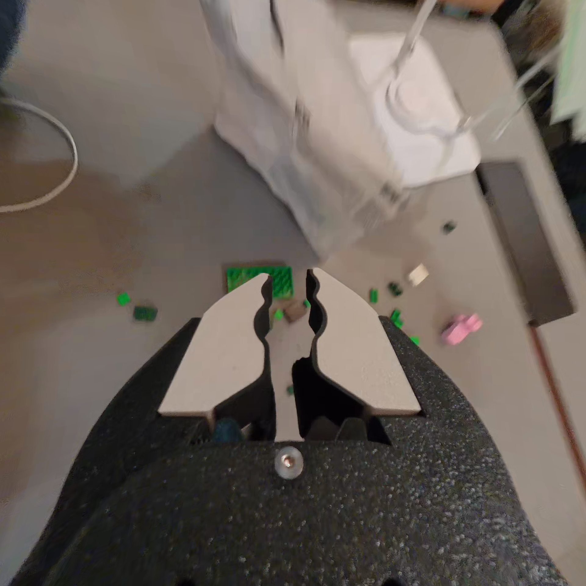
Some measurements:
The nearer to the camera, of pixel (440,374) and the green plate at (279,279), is pixel (440,374).
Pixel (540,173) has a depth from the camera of 40.7 cm.
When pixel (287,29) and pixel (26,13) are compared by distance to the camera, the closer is pixel (287,29).
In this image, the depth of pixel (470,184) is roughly 35.7 cm.
